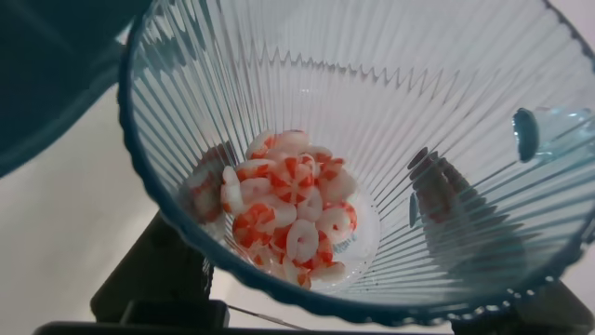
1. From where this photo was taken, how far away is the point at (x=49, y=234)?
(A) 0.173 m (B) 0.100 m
(A) 0.173 m
